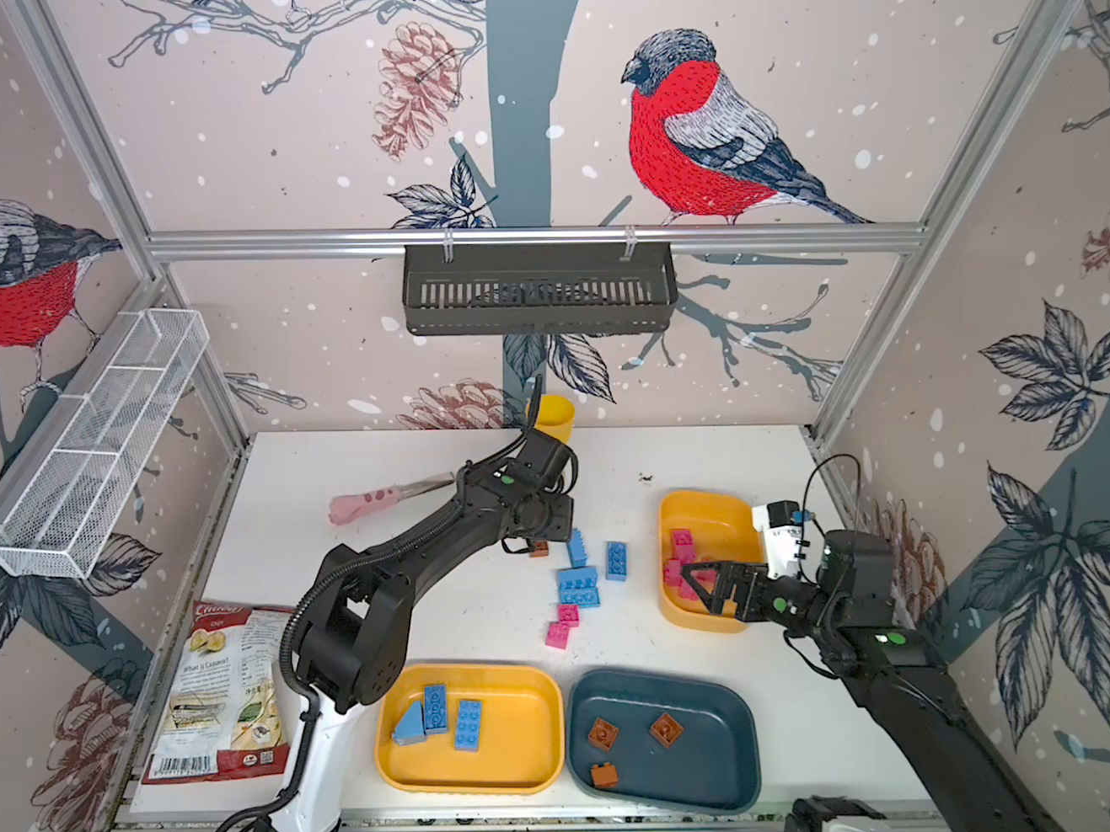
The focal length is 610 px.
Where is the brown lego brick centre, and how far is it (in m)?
(666, 728), 0.845 m
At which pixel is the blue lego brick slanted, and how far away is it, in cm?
(410, 728), 83.8 cm
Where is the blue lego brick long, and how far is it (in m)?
(436, 718), 0.852 m
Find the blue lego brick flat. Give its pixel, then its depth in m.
(469, 717), 0.861 m
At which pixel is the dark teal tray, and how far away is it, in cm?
(715, 764), 81.9 cm
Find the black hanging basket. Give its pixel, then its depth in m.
(487, 294), 1.094 m
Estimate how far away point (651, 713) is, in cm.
85.9
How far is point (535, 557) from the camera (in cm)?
105.9
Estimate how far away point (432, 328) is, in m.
0.94
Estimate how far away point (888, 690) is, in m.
0.54
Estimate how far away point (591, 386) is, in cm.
123.7
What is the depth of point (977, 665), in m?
0.88
